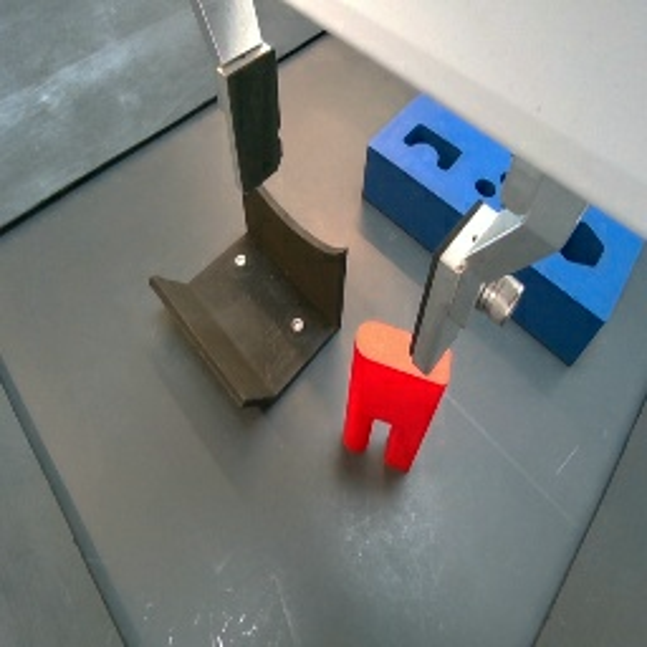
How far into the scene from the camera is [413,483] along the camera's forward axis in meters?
0.29

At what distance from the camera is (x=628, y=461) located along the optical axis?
0.925 ft

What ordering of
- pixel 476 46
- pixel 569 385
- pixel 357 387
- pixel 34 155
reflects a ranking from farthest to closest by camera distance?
pixel 34 155, pixel 569 385, pixel 357 387, pixel 476 46

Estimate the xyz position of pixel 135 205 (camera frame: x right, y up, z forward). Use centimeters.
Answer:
(-18.9, 9.2, 40.9)

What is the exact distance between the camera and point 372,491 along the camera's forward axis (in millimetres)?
284

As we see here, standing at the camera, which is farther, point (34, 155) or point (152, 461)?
point (34, 155)

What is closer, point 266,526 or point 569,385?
point 266,526

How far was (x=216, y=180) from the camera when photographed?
16.83 inches

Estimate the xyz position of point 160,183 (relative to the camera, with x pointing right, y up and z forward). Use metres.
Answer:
(-0.168, 0.114, 0.424)

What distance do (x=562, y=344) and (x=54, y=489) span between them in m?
0.40

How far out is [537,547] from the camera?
268 mm

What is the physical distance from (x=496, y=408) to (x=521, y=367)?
40 millimetres

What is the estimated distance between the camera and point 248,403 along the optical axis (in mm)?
279

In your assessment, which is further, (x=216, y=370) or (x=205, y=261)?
(x=205, y=261)

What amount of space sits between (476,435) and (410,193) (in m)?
0.17

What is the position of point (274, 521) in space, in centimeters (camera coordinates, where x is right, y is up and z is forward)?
(-2.9, -10.4, 27.4)

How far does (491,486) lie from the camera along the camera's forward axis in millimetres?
286

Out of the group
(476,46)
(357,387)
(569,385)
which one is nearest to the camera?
(476,46)

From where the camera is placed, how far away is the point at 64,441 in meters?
0.30

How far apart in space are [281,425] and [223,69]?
20.9 centimetres

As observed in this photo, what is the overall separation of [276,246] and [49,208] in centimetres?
25.3

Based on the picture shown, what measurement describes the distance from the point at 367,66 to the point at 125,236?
0.35m

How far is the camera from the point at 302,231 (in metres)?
0.31
